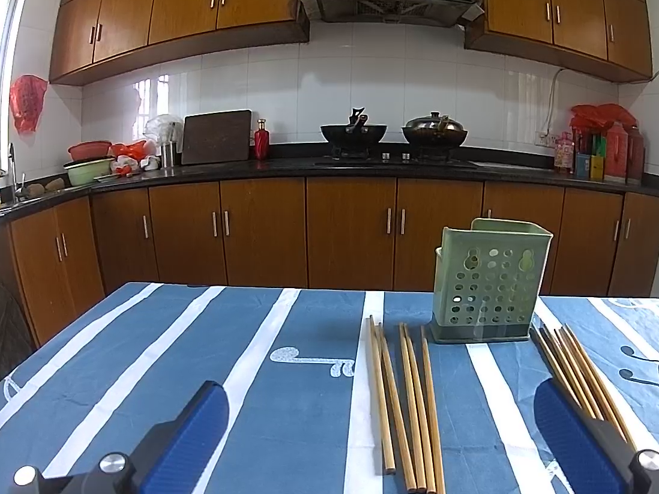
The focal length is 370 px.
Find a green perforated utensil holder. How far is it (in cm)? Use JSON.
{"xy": [490, 268], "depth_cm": 40.1}
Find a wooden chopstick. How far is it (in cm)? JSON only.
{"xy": [426, 361], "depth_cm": 39.0}
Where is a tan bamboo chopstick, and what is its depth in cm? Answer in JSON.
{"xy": [383, 341], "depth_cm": 43.0}
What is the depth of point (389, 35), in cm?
169.5
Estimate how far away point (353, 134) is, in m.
1.51
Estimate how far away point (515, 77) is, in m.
1.80
